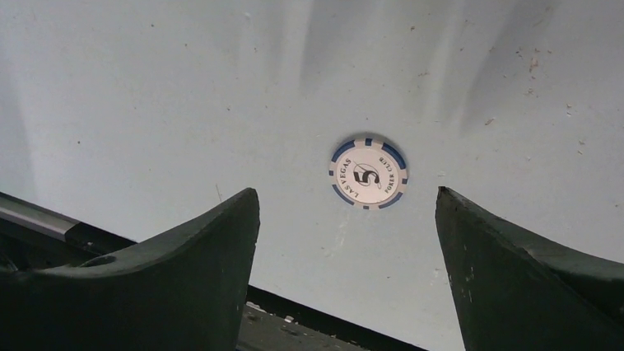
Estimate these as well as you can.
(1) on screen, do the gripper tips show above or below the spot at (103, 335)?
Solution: above
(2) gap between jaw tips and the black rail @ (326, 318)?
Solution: 13.0 cm
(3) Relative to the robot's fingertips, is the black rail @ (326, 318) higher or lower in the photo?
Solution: lower
